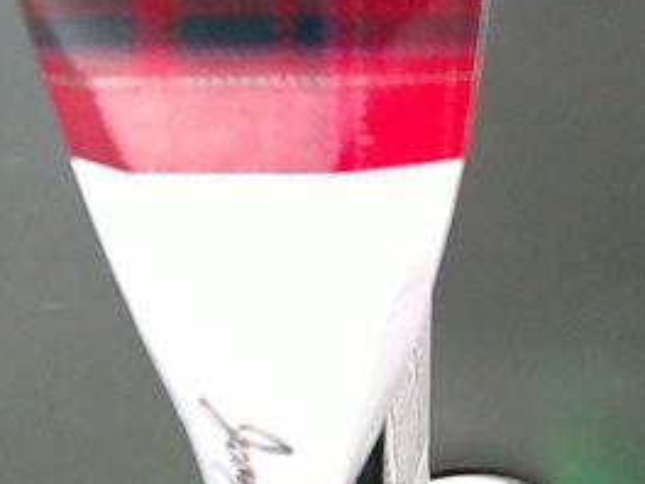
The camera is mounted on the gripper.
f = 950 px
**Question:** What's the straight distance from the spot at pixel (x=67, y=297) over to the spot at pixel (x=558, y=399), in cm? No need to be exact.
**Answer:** around 34 centimeters

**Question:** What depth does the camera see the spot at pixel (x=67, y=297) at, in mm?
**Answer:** around 646 millimeters

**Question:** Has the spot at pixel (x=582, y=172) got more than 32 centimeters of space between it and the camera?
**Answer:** yep

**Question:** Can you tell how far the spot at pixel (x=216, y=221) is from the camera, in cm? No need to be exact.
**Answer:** around 9 centimeters

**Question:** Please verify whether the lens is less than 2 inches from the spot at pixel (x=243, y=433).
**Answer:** nope

